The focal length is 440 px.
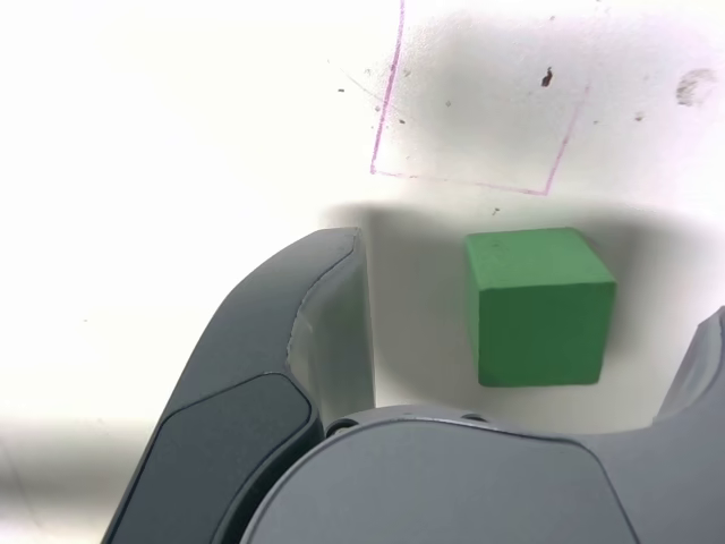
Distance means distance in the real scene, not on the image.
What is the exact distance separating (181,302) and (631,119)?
187 mm

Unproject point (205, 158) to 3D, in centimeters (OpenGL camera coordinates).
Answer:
(-5.7, 4.2, -16.3)

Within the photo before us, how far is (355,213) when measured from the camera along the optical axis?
0.168m

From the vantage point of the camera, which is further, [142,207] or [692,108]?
[142,207]

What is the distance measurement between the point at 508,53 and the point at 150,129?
0.412 feet

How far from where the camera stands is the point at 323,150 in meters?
0.157

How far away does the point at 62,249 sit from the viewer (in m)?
0.189

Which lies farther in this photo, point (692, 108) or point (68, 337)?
point (68, 337)

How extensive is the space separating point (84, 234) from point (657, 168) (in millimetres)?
221

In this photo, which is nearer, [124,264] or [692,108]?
[692,108]

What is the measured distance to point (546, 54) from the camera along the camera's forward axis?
0.446 feet

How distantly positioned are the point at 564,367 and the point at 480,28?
0.359 feet

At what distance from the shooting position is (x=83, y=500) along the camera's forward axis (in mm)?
278

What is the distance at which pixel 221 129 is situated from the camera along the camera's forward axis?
0.517 feet

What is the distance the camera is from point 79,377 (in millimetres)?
226

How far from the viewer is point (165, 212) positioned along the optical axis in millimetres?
176

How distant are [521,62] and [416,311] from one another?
3.90 inches

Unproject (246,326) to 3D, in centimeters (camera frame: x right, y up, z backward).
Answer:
(-2.2, -1.1, -8.6)

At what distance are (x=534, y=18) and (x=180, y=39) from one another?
4.41 inches

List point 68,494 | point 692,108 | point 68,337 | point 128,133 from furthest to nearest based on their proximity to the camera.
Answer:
point 68,494 → point 68,337 → point 128,133 → point 692,108

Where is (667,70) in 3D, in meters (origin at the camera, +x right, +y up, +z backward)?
(0.095, 0.062, -0.135)

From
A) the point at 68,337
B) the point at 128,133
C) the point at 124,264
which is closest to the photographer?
the point at 128,133

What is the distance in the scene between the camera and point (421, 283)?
0.591 feet
